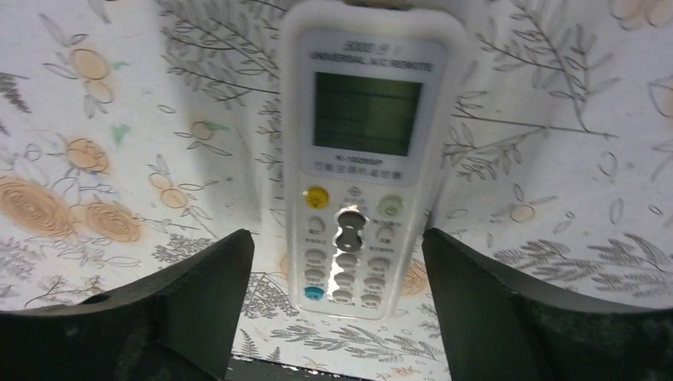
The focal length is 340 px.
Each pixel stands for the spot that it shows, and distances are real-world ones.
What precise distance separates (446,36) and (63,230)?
20.5cm

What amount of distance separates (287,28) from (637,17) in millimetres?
97

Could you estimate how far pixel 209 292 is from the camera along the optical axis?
100 millimetres

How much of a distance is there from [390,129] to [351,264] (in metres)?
0.06

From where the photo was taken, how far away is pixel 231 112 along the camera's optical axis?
0.414ft

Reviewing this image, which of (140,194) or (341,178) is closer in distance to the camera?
(341,178)

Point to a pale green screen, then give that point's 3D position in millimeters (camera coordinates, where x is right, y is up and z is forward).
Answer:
(365,119), at (7, 21, 98)

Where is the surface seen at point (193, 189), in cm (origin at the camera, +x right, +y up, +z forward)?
(-6.5, 0.2, 15.1)

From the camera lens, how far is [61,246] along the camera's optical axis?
18.7 cm

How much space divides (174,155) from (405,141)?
9.6 centimetres

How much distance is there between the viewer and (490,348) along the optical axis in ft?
0.28

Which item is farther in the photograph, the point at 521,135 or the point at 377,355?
the point at 377,355

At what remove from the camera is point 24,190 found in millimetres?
164

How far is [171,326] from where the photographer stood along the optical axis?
78mm

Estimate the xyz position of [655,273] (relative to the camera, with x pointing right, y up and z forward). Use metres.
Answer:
(0.142, -0.035, 0.152)

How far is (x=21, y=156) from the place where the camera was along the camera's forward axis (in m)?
0.15

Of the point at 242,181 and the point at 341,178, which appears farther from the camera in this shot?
the point at 242,181

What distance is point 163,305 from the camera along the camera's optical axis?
75 mm
